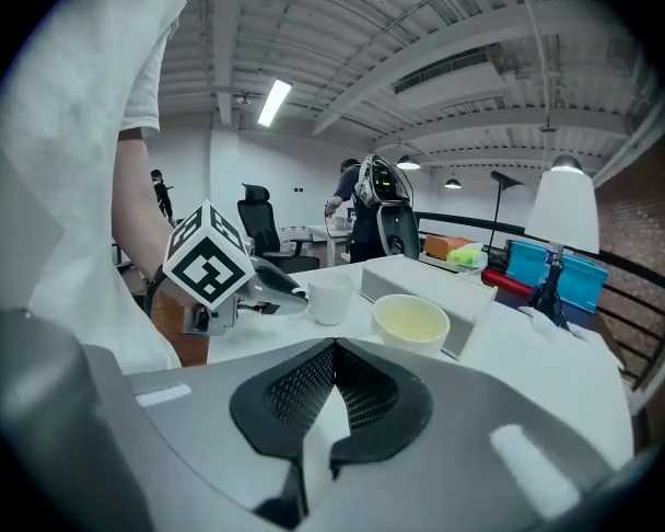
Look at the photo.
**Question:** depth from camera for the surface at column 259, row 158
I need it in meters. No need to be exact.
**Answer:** approx. 3.05 meters

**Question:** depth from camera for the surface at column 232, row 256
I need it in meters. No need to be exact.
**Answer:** approx. 0.14 meters

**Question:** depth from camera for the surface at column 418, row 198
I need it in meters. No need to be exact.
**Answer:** approx. 4.83 meters

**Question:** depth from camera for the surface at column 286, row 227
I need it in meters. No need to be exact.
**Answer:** approx. 3.77 meters

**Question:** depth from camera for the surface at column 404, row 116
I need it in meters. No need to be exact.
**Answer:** approx. 2.56 meters

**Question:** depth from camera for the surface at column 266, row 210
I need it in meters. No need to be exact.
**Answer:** approx. 1.51 meters

